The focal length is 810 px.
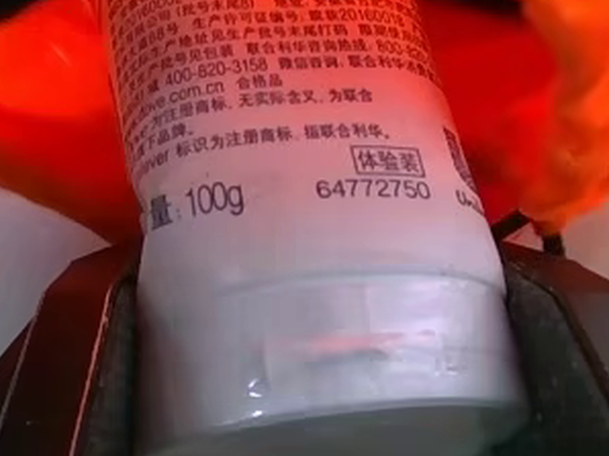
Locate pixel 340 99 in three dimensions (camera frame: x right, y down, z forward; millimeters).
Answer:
(3, -13, 81)

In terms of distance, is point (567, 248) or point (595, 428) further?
point (567, 248)

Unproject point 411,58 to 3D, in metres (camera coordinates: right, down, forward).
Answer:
(0.011, -0.018, 0.089)

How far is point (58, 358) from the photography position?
2.64 inches

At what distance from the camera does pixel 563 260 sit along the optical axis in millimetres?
85

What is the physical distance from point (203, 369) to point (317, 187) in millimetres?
20

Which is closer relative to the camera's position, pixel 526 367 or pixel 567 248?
pixel 526 367

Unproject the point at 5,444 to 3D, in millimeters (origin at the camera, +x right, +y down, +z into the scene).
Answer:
(-23, 17, 60)

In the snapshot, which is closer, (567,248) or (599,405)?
(599,405)

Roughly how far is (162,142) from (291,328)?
0.082 feet

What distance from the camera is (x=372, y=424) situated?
0.238ft

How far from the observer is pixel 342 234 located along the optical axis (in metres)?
0.075

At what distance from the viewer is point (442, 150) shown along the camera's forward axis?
0.085 m

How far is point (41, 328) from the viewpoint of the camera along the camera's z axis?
7.1cm

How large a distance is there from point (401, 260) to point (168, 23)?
3.7 centimetres

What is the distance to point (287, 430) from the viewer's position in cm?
7.0

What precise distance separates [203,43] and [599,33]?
4.0 centimetres

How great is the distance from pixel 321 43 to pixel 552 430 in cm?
4.3

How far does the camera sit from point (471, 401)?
7.2cm

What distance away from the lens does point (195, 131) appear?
8.1cm
